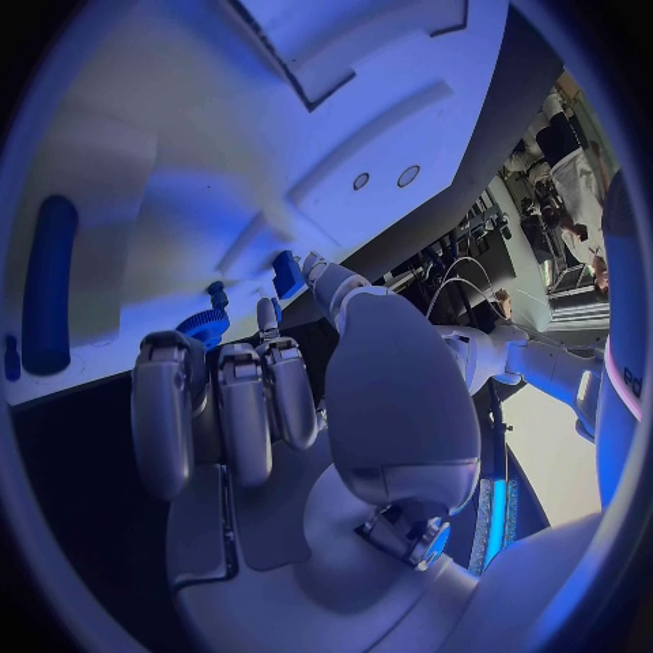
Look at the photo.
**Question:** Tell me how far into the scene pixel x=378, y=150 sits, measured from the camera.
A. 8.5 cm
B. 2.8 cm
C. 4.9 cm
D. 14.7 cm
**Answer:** A

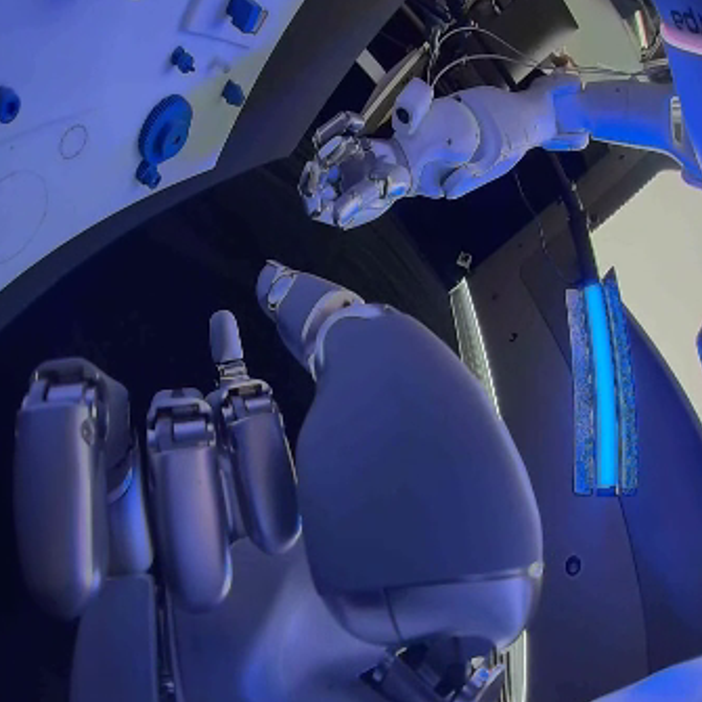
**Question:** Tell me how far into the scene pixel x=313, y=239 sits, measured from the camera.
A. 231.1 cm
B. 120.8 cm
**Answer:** B

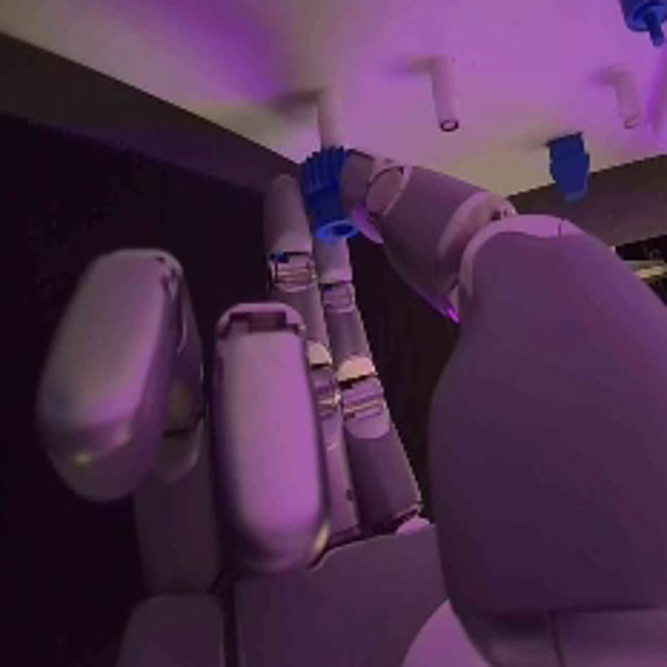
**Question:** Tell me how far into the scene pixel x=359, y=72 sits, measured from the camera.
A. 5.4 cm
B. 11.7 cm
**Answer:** B

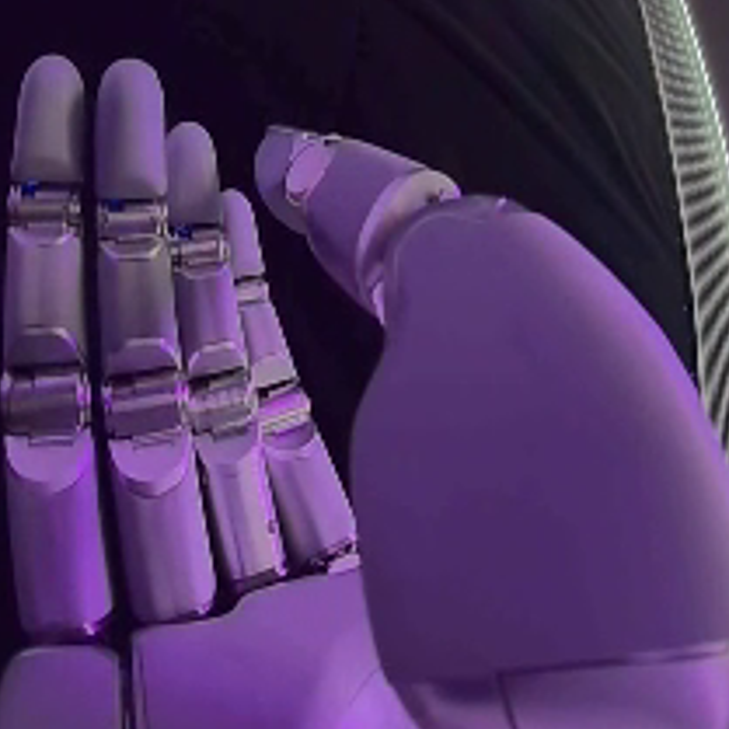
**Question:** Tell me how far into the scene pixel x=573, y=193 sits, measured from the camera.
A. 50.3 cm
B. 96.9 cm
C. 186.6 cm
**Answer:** B

